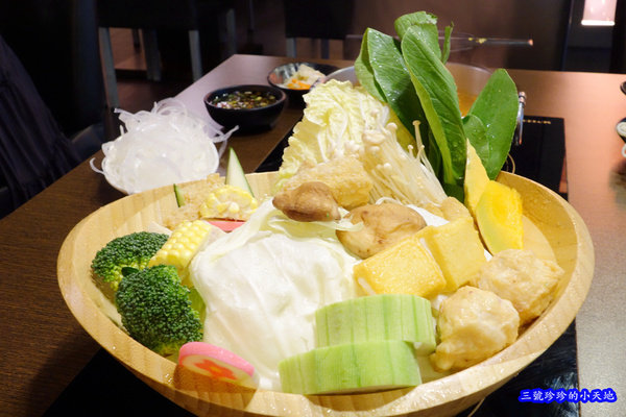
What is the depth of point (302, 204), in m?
0.439
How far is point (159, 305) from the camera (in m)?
0.375
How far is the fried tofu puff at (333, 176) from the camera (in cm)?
46.7
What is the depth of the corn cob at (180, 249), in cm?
45.6
